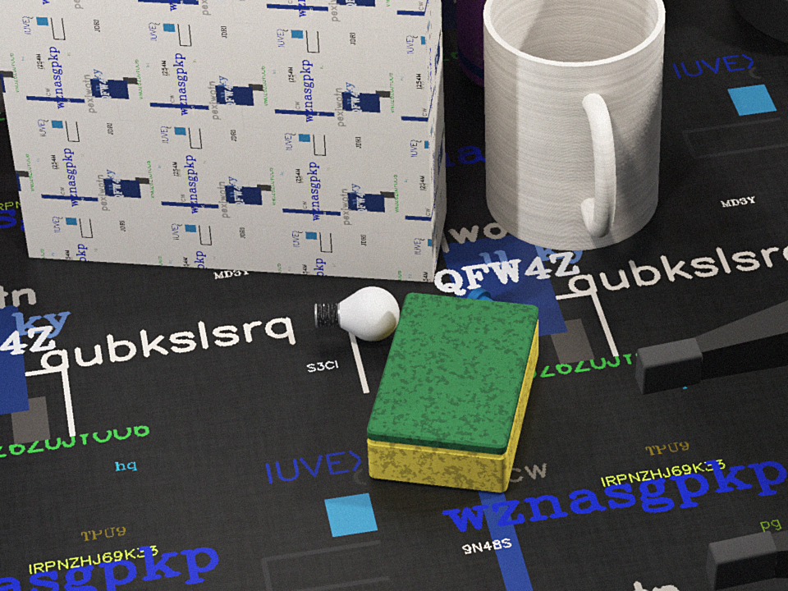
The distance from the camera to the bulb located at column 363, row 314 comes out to 1.28 m.
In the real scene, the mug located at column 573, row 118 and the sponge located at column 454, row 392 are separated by 0.16 m, point to point.
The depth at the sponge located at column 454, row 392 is 1.23 m.
